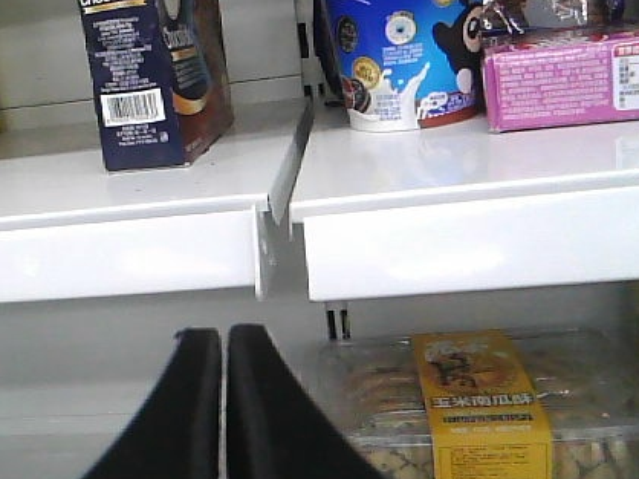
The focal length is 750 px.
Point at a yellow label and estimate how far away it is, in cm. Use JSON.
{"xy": [480, 439], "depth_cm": 48.4}
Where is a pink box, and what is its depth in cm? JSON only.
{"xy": [593, 77], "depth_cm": 32.2}
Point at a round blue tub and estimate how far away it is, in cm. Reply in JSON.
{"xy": [402, 13], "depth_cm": 36.2}
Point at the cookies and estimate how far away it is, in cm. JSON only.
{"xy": [141, 42], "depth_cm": 35.1}
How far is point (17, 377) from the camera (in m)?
0.73
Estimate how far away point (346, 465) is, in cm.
7.8
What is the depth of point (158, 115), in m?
0.36
